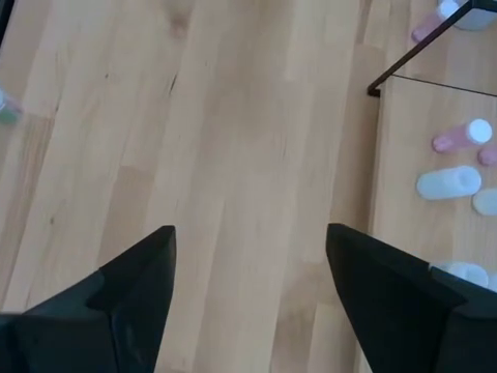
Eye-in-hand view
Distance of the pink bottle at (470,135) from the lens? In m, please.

The pink bottle at (470,135) sits about 0.364 metres away.

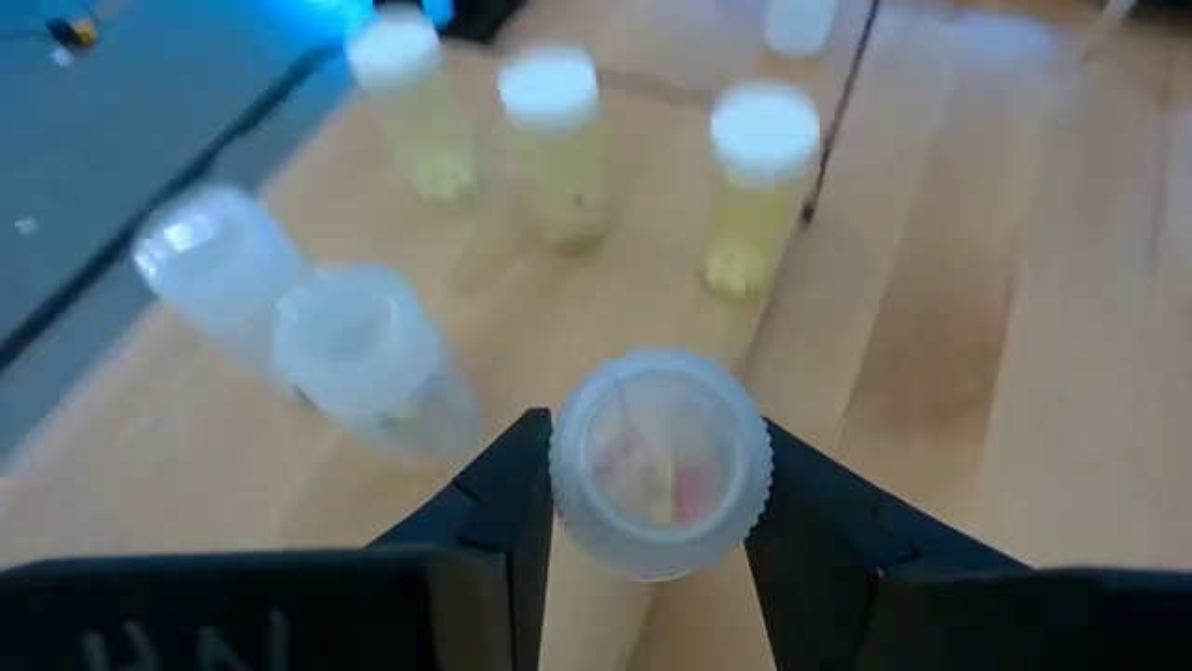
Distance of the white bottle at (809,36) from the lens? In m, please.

The white bottle at (809,36) sits about 0.315 metres away.

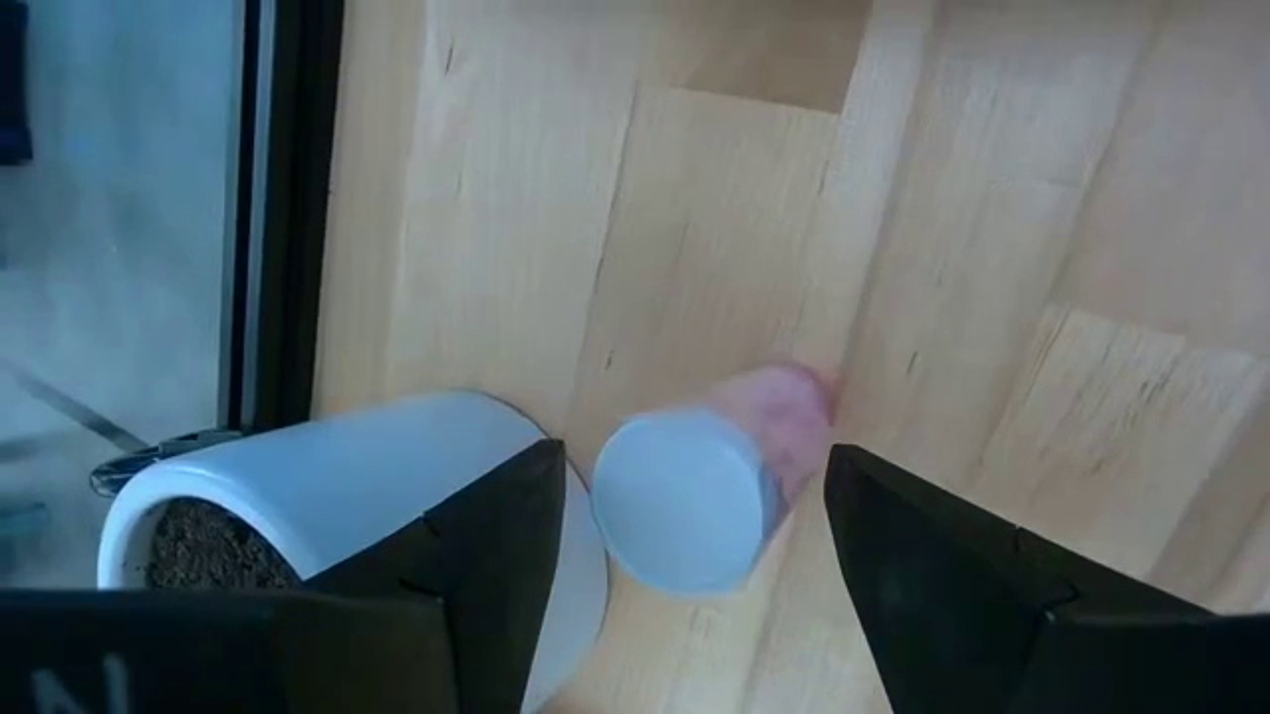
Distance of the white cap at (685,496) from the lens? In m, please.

The white cap at (685,496) sits about 0.093 metres away.

